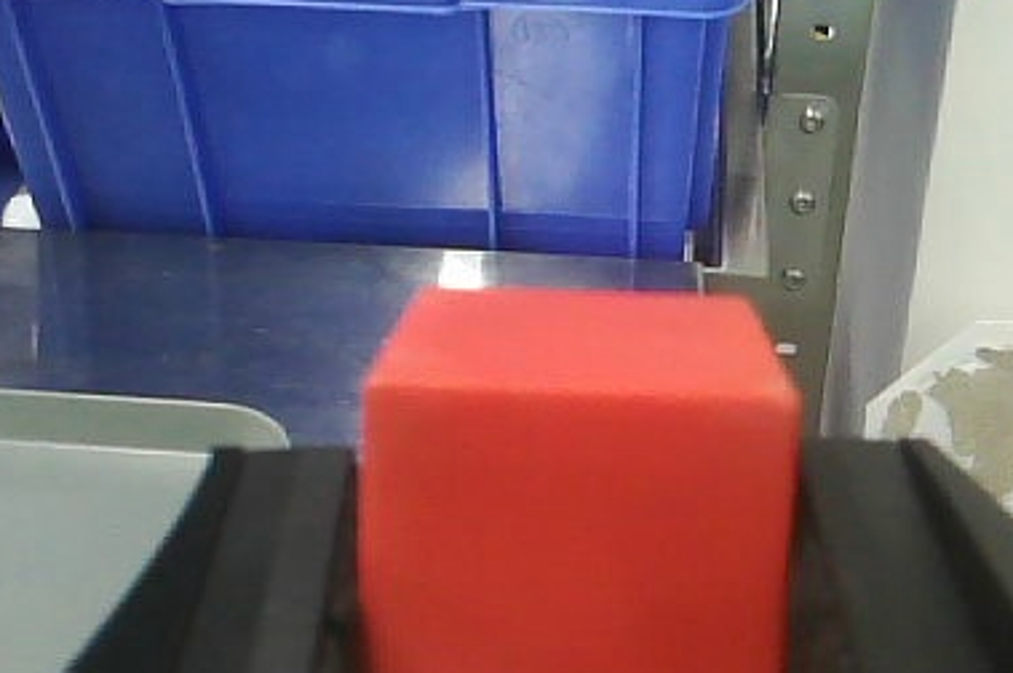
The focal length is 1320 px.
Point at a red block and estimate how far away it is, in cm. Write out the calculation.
Pixel: (578, 452)
Endpoints: (358, 526), (787, 549)
Span in the image = sqrt((787 - 358)^2 + (549 - 526)^2) = 430 px
Physical span ≈ 3.4 cm
Distance from the camera = focal length * physical span / span in the image = 1320 * 3.4 / 430 = 10.4 cm
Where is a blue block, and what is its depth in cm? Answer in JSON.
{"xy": [482, 65], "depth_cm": 54.3}
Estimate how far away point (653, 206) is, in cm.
57.5
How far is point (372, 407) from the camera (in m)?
0.100
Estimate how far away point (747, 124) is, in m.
0.682
